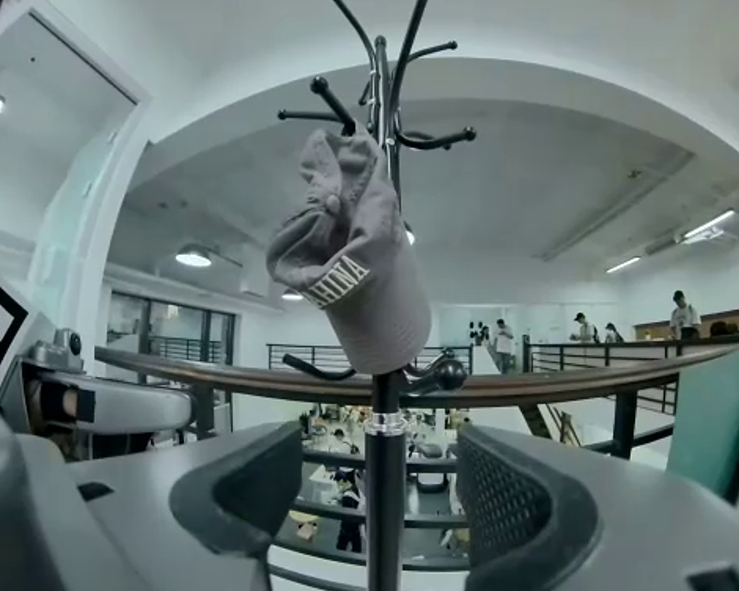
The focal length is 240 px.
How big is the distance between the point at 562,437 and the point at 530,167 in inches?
185.70

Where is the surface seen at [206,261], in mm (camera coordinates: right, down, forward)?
(-2394, -518, 3116)

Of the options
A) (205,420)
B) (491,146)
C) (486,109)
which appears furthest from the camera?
(491,146)

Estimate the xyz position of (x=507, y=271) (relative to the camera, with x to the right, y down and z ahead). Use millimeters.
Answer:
(3261, -606, 5154)

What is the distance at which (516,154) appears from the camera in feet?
7.880

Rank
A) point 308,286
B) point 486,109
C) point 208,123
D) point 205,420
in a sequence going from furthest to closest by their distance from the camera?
point 486,109 > point 208,123 > point 205,420 > point 308,286

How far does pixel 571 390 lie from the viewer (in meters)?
0.472

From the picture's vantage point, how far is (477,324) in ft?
19.533

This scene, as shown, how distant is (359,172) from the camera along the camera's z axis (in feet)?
0.735

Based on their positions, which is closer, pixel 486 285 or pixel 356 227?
pixel 356 227

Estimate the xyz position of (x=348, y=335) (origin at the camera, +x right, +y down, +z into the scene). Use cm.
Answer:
(-2.1, 3.9, 22.8)

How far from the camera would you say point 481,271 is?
5.276 m

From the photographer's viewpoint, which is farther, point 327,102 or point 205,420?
point 205,420

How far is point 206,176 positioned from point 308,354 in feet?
14.605

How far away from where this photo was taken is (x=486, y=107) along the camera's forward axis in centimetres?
188.4

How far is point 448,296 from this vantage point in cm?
560.4

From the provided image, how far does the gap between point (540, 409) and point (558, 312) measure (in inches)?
101.90

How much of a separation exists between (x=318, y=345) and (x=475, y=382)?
558.5cm

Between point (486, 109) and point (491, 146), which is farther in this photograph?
point (491, 146)

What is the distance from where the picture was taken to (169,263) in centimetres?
372.6

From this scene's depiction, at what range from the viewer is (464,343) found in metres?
6.088

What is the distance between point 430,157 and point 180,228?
4.225m

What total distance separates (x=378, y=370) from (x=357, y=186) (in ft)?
0.602
